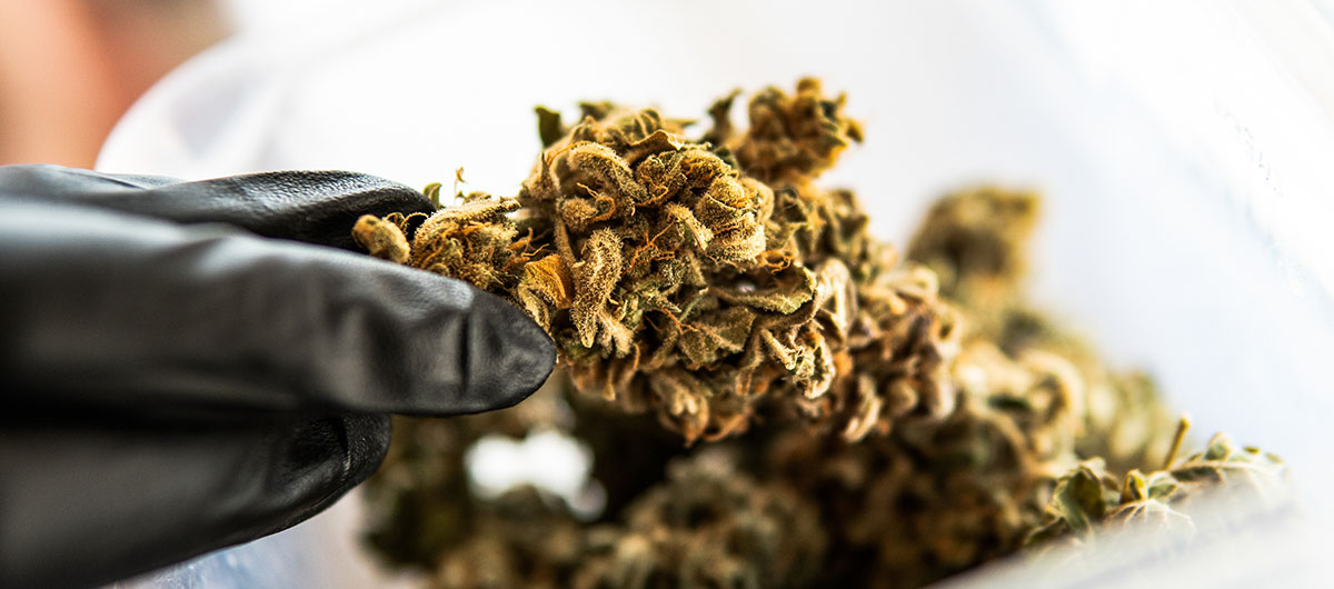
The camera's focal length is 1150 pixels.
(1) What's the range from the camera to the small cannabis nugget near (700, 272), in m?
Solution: 0.138 m
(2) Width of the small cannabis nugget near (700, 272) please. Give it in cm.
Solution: 4.2 cm
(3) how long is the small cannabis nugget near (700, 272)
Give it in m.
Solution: 0.073 m
